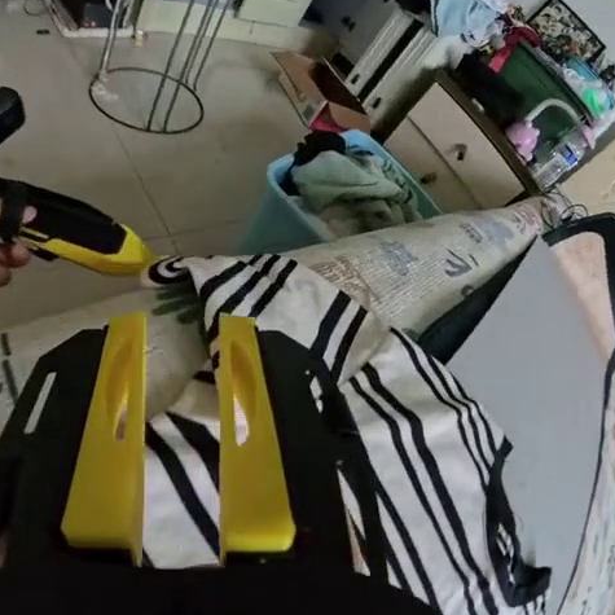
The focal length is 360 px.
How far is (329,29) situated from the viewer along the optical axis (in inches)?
89.04

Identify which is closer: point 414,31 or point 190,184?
point 190,184

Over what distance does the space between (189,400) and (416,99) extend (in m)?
1.844

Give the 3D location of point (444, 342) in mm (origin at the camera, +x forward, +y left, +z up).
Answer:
(429, -163, -38)

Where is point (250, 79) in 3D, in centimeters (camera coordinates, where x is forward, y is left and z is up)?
(161.6, 20.7, 112.6)

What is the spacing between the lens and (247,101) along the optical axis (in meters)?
1.478

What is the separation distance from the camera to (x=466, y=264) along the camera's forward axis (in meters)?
0.602

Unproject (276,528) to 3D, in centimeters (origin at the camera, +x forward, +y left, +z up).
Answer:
(6.0, 0.3, -4.0)

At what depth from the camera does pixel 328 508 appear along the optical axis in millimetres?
66

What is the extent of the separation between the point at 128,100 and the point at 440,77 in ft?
4.215

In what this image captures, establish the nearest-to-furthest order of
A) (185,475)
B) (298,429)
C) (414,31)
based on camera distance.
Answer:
(298,429), (185,475), (414,31)

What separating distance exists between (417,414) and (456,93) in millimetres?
1554

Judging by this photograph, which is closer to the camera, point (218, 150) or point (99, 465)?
point (99, 465)

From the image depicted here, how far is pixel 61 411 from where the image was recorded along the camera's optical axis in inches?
2.62

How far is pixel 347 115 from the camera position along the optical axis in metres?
1.580

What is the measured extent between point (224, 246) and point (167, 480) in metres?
0.885

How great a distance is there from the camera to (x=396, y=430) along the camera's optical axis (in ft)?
0.951

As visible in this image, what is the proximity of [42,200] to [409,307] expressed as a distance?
389 mm

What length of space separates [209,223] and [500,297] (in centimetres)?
76.0

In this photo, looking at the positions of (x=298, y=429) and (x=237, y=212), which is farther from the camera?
(x=237, y=212)

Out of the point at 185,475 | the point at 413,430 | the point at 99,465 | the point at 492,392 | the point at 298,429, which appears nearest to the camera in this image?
the point at 99,465

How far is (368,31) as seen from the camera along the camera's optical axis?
6.937 ft

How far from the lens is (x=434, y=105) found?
1448 mm
